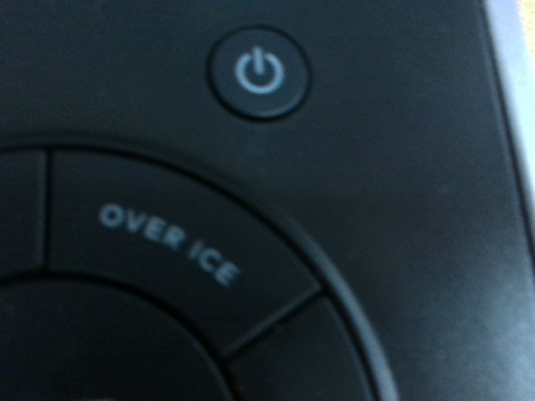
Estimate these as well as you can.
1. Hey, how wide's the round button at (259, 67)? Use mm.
My estimate is 12 mm.
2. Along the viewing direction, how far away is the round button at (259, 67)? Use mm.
Estimated at 62 mm.
